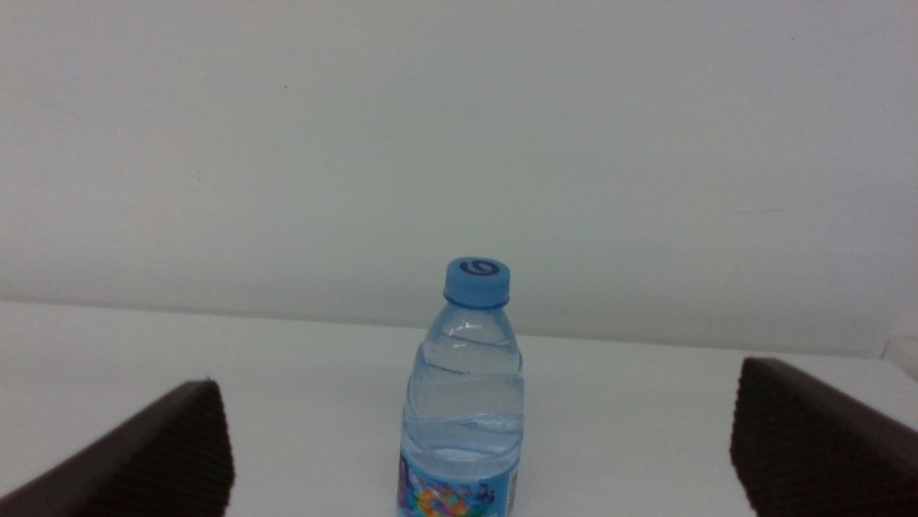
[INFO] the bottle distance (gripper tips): 23.5 cm.
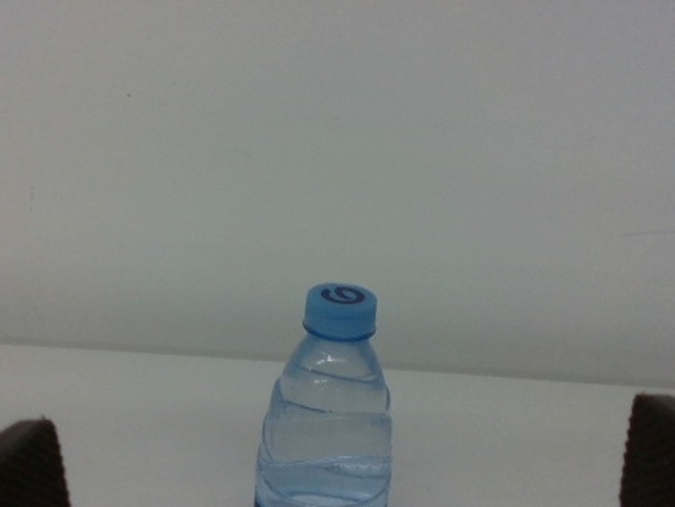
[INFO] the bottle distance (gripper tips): 23.3 cm.
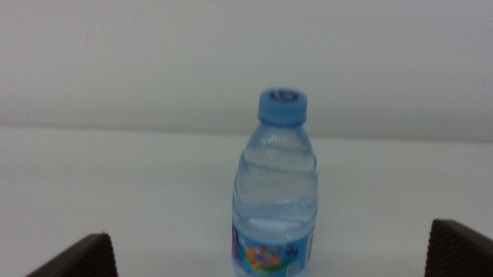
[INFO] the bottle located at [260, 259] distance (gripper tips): 20.4 cm.
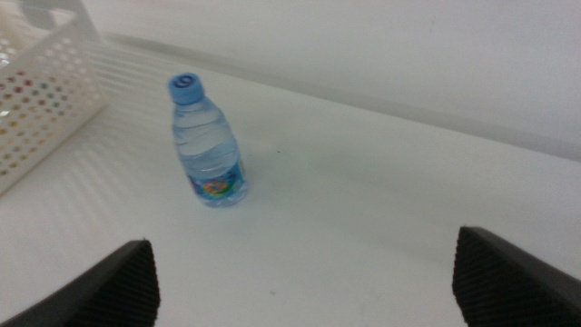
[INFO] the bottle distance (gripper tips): 33.3 cm.
